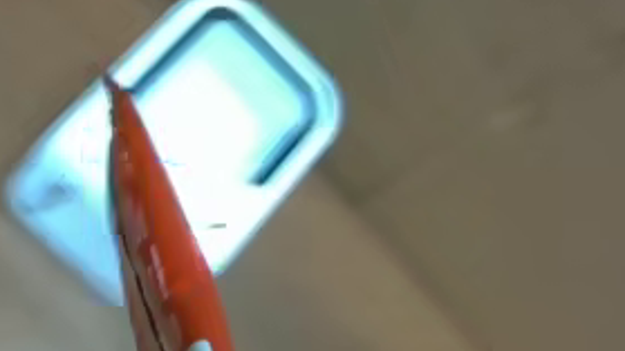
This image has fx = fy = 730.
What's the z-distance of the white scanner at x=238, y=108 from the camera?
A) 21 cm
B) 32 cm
B)

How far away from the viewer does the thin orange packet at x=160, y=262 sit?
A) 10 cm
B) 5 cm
A)

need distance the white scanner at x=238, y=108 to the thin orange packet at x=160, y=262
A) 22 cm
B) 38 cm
A)

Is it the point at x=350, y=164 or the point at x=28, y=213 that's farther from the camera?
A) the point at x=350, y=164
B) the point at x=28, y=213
A)

